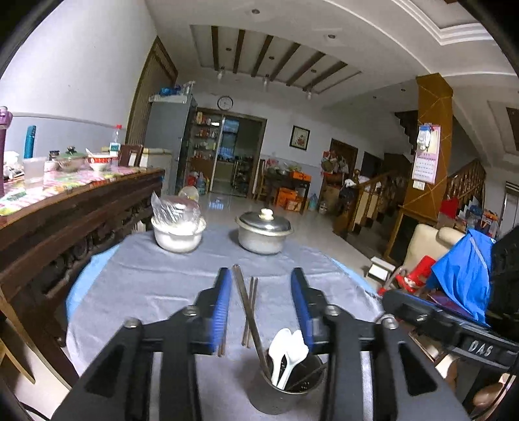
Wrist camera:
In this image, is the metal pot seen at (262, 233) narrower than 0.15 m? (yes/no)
No.
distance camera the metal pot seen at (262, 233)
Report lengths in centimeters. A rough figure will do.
65 cm.
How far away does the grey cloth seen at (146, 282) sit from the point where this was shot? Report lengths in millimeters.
Looks like 406 mm.
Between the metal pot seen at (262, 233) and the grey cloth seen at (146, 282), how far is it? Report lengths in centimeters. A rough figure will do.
roughly 39 cm
